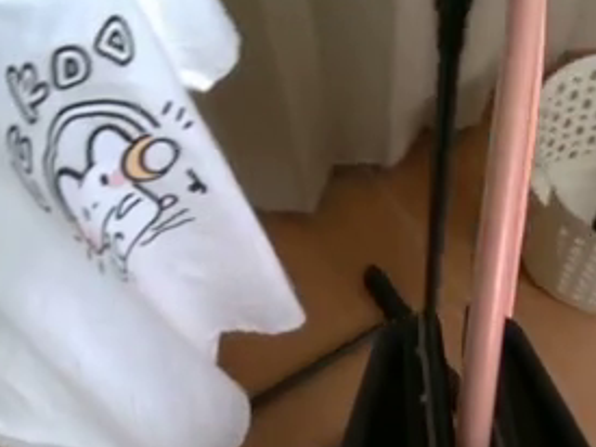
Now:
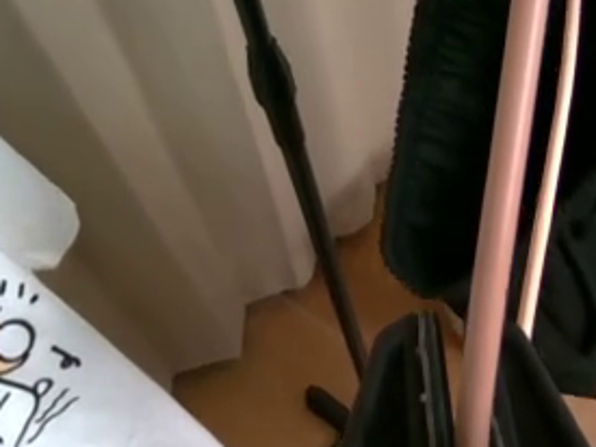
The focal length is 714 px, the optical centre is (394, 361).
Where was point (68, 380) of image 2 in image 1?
[190, 202]
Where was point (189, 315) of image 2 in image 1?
[285, 160]
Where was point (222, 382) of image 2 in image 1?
[293, 231]
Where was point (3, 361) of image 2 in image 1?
[145, 171]
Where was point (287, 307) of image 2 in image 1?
[372, 182]
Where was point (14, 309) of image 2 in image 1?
[169, 129]
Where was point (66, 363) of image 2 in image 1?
[194, 187]
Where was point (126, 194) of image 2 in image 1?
[268, 29]
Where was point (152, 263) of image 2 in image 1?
[269, 101]
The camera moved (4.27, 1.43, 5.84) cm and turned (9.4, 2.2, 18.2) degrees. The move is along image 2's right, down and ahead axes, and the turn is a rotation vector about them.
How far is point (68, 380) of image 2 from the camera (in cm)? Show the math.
Match in image 1: (190, 202)
Lens distortion: small
Corrected for the turn = (190, 202) rotated by (-9.4, -2.2, -18.2) degrees = (143, 394)
Shift in x = 143 - 68 = 75 px
Pixels from centre = 143 - 394 = -251 px
Depth = (focal length · move right - pixels from centre · move ahead) / shift = (714 · 4.27 - (-251) · 5.84) / 75 = (3048.78 - (-1465.84)) / 75 = 4514.62 / 75 = 60.2 cm
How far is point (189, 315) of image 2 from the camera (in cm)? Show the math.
Match in image 1: (285, 160)
Lens distortion: small
Corrected for the turn = (285, 160) rotated by (-9.4, -2.2, -18.2) degrees = (222, 326)
Shift in x = 222 - 189 = 33 px
Pixels from centre = 222 - 394 = -172 px
Depth = (focal length · move right - pixels from centre · move ahead) / shift = (714 · 4.27 - (-172) · 5.84) / 33 = (3048.78 - (-1004.48)) / 33 = 4053.26 / 33 = 122.8 cm
